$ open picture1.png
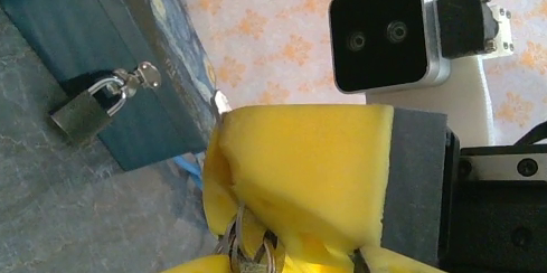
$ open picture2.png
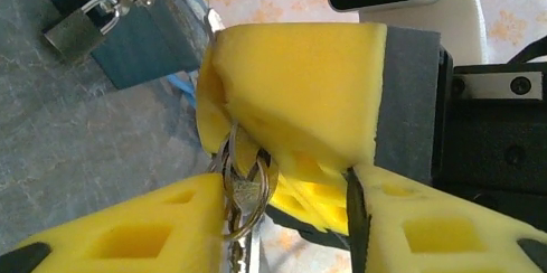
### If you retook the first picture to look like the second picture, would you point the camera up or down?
down

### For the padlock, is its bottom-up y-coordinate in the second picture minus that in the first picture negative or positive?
positive

